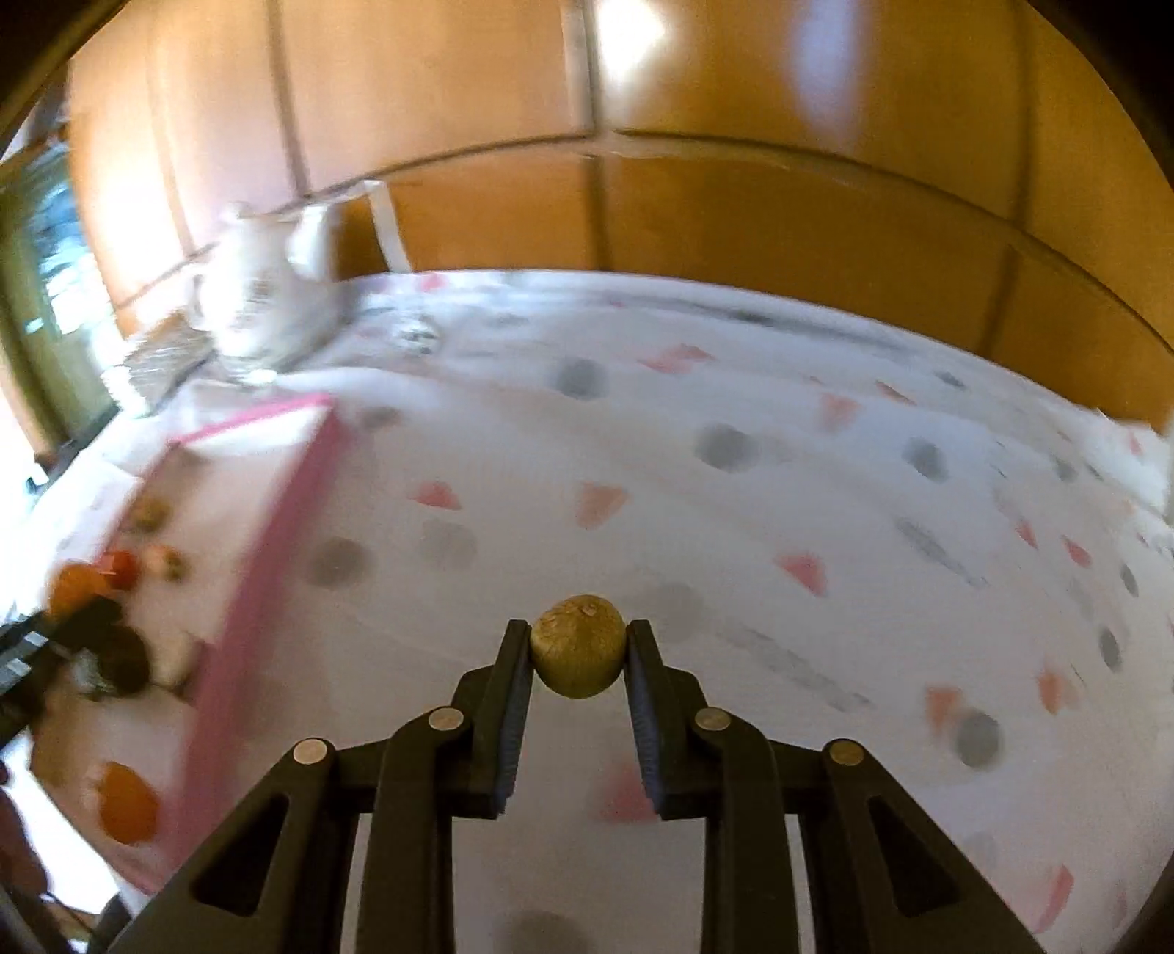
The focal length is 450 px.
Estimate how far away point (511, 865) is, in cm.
11.1
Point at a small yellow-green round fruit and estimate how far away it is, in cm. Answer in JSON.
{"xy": [579, 649], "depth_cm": 10.5}
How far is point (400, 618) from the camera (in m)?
0.176
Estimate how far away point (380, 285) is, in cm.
41.5
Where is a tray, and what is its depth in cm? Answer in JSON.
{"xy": [249, 585], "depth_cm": 16.1}
